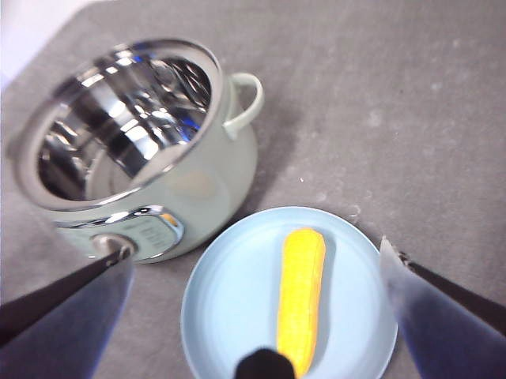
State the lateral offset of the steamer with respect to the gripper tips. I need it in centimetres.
5.6 centimetres to the left.
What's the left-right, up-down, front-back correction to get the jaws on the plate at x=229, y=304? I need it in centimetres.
2.9 centimetres to the left; 16.6 centimetres down; 17.6 centimetres forward.
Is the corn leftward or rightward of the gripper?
Right.
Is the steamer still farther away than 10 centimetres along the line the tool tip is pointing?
Yes.
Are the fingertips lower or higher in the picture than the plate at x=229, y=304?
Higher.
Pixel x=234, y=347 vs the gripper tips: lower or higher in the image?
Lower.
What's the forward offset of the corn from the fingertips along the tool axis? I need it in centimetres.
14.4 centimetres.
